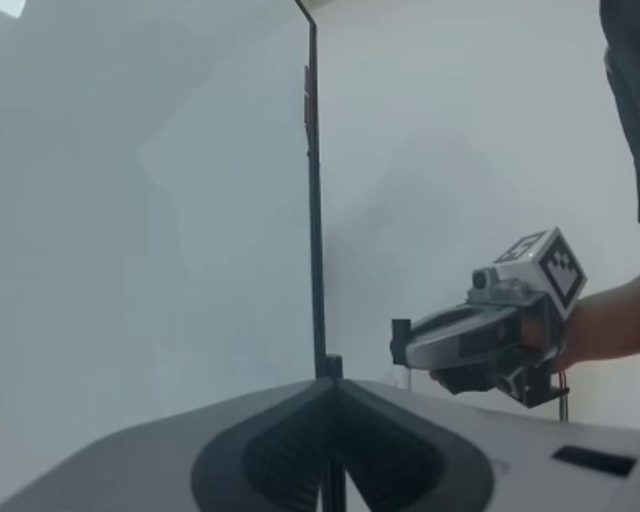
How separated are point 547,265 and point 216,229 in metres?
0.259

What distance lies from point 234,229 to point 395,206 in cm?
50.6

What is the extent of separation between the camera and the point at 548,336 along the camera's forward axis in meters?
0.148

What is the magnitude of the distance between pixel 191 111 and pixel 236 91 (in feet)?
0.206

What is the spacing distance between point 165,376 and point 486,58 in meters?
0.987

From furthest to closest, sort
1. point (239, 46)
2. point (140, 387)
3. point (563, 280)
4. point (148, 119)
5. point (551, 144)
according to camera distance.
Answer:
point (551, 144) > point (239, 46) > point (563, 280) > point (148, 119) > point (140, 387)

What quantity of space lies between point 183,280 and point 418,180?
59.5 centimetres

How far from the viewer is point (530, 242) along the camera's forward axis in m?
0.191

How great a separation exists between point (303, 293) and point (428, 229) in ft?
1.384

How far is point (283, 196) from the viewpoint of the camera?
0.243 metres

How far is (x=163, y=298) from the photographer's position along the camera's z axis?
5.09 inches

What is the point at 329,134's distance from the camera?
76.4 centimetres

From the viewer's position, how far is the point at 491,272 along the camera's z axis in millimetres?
214

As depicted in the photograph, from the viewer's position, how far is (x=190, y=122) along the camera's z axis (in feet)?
0.505

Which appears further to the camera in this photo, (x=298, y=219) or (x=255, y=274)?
(x=298, y=219)

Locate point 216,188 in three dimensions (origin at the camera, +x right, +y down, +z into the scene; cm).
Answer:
(-7.6, -4.9, 17.2)

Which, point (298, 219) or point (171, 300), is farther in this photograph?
point (298, 219)

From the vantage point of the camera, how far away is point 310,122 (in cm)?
30.9

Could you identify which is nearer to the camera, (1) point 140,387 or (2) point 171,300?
(1) point 140,387

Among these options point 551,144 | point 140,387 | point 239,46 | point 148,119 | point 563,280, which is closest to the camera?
point 140,387

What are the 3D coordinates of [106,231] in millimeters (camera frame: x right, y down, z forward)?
(-108, -12, 104)

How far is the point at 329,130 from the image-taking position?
2.519ft

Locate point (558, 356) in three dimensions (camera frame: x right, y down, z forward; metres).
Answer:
(0.216, 0.093, 0.161)
